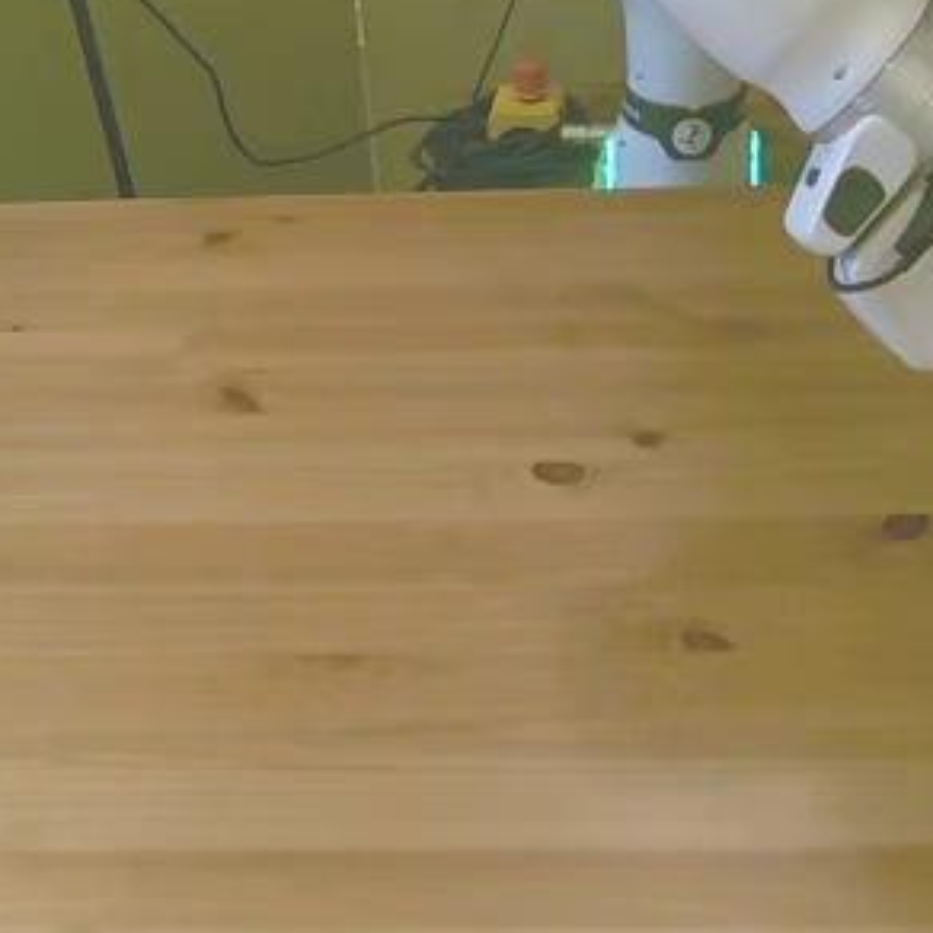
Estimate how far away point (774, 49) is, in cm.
58.2
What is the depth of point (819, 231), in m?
0.597
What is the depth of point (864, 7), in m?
0.576
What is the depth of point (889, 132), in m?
0.581
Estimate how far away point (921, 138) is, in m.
0.580
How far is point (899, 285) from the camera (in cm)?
61.2
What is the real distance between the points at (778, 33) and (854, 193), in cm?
8.3
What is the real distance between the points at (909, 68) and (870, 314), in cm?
11.8
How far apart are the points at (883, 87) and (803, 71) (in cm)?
3.7
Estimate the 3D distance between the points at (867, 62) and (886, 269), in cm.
10.3
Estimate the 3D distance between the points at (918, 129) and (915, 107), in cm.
1.1
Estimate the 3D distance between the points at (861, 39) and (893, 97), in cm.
3.0
